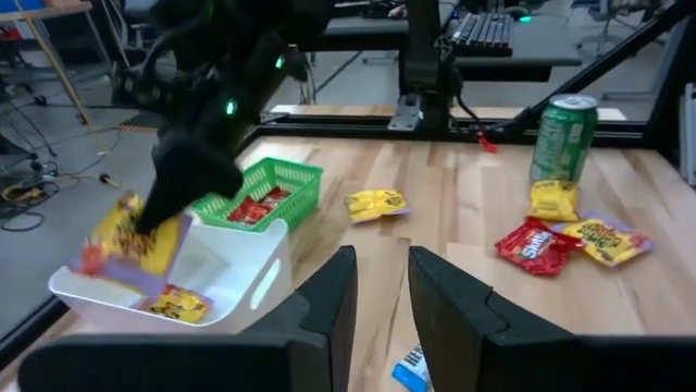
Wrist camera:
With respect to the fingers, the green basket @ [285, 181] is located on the left.
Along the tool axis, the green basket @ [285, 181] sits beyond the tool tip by 42.2 centimeters.
